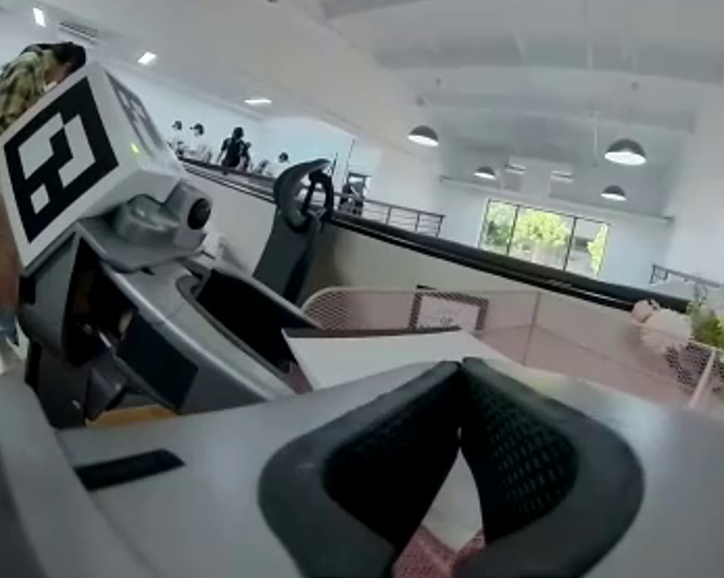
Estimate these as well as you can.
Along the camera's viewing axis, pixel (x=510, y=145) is 465.0 cm out.
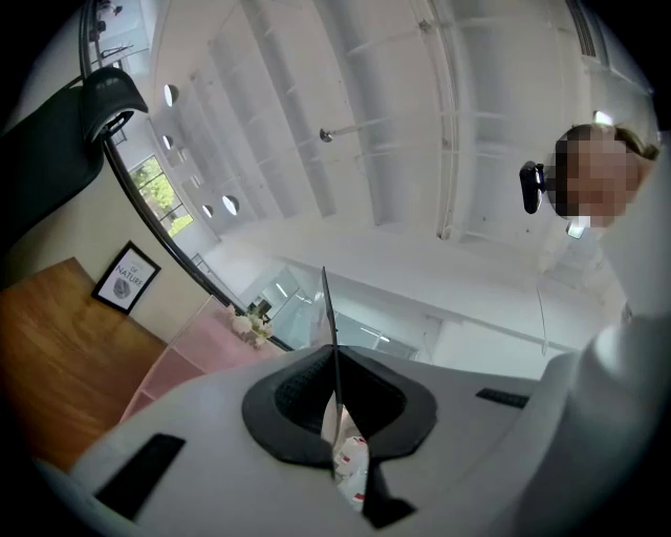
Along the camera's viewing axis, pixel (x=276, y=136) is 268.7 cm out.
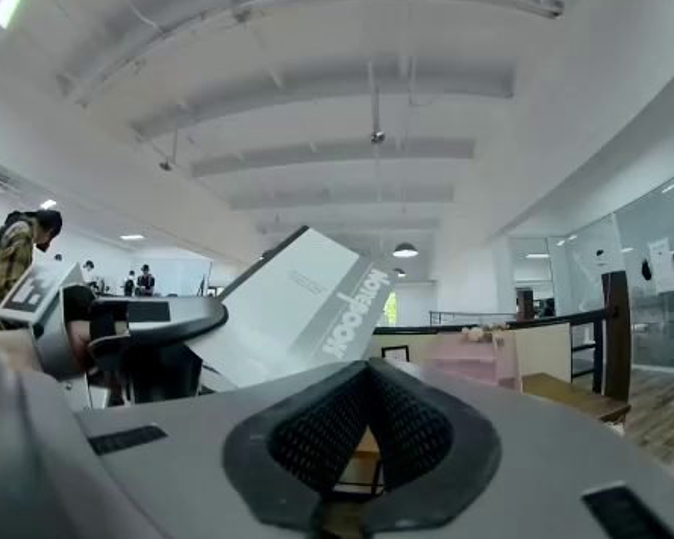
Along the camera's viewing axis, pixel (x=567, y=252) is 300.9 cm out.
